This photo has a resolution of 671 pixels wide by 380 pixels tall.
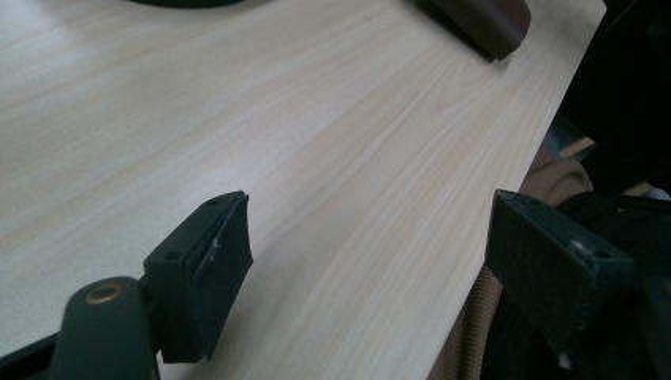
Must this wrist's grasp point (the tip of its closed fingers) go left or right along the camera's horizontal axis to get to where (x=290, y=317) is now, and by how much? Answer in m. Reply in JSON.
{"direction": "left", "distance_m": 0.027}

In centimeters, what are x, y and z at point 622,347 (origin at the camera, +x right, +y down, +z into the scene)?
(5.4, 3.0, 6.4)

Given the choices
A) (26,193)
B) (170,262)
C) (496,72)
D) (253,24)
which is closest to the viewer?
(170,262)

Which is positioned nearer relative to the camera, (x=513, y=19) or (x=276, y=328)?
(x=276, y=328)

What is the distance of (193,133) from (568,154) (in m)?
1.358

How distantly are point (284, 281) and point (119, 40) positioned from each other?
0.136 metres

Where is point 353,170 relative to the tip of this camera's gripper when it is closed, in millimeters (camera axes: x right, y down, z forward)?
(0, -18, 62)

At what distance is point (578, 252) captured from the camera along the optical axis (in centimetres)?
6.6

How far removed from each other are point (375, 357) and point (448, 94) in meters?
0.176

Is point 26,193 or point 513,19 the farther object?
point 513,19

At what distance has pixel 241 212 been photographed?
93 mm

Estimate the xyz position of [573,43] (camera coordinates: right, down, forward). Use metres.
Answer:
(0.250, -0.154, 0.358)

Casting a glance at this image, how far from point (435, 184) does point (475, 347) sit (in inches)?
3.92

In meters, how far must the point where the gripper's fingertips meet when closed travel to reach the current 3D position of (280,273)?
0.048

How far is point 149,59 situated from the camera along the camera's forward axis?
161 millimetres

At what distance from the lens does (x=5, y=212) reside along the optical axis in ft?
0.376

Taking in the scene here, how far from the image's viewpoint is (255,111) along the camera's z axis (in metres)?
0.170

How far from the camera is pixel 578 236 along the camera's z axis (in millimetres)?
72

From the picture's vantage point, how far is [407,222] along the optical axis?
17.3 cm

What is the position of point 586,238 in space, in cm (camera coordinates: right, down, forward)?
(5.2, 1.0, 7.1)

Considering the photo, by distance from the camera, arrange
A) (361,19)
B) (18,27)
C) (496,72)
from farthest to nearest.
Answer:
(496,72) → (361,19) → (18,27)

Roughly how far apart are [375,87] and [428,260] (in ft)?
0.355

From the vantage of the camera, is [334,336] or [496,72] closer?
[334,336]

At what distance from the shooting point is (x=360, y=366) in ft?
0.438

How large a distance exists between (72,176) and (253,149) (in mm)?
70

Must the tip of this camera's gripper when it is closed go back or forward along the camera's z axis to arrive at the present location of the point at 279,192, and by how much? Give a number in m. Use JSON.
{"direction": "forward", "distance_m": 0.041}

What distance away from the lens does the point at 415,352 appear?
0.143m
